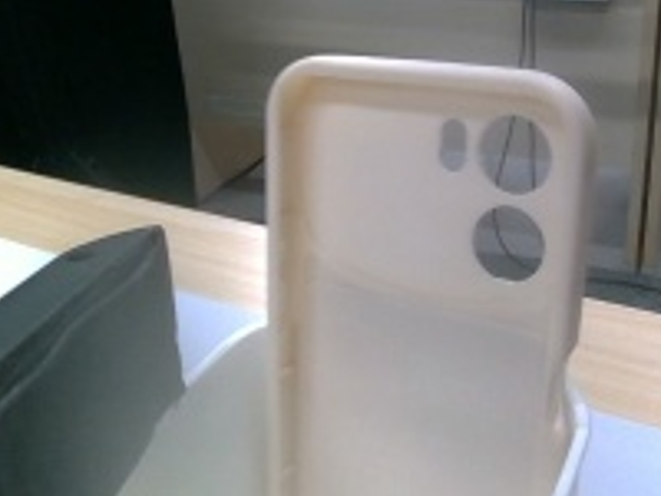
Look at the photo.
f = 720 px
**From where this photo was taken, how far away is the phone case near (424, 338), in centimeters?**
18.3

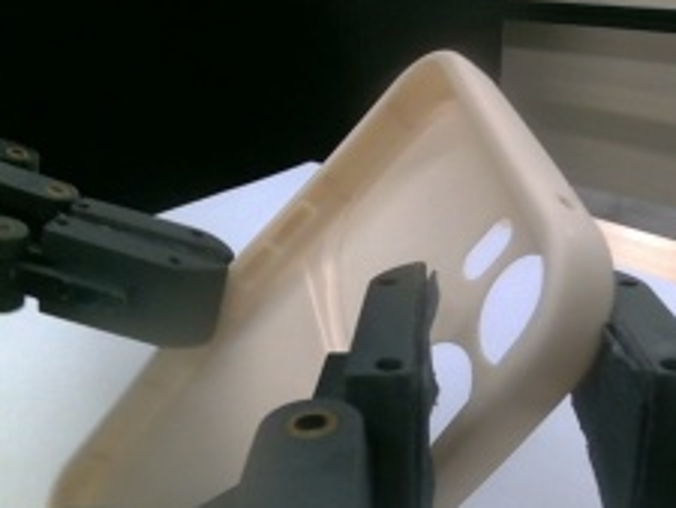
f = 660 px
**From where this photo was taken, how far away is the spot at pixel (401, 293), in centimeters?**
9.7

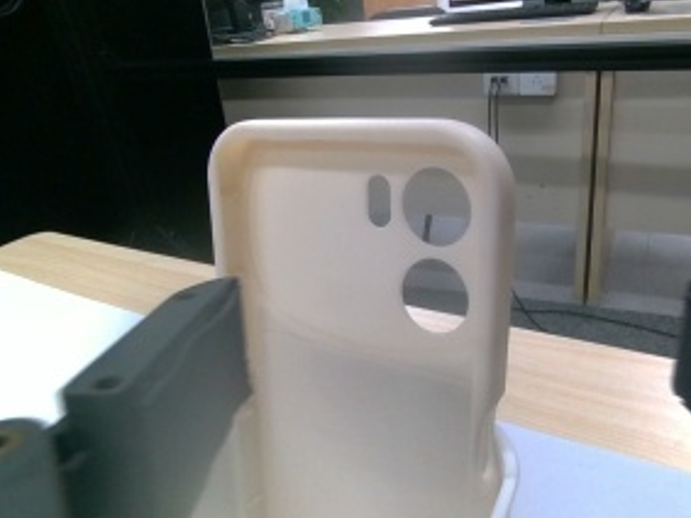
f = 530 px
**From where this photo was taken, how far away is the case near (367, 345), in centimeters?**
13.8

